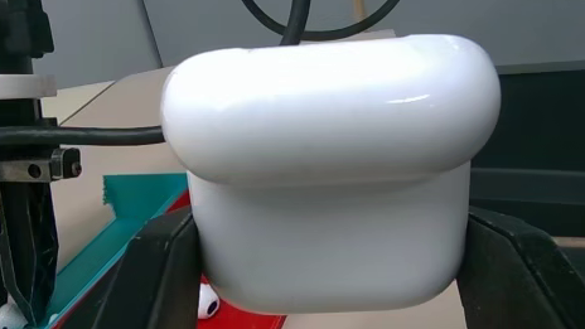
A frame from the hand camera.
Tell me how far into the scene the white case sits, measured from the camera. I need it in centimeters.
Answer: 7.4 cm.
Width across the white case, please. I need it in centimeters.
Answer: Just about 4.7 cm.
